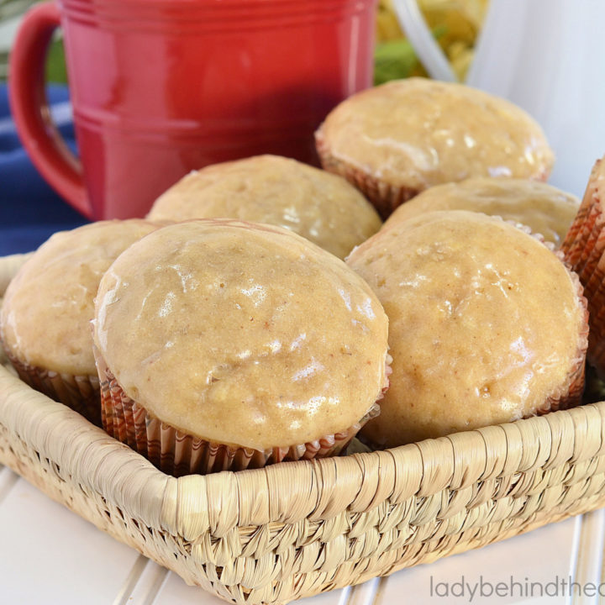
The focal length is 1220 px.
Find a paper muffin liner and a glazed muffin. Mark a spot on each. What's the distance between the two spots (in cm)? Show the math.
Paper muffin liner: pixel (198, 449), depth ≈ 29.6 cm
Glazed muffin: pixel (235, 348), depth ≈ 29.6 cm
Gap across the image ≈ 2.6 cm
Depth gap = 29.6 − 29.6 = 0.0 cm
Straight-line distance = √(gap across the image² + depth gap²) = √(2.6² + 0.0²) = 2.6 cm
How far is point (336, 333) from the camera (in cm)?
30.4
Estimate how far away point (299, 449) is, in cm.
29.7
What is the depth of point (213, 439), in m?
0.292
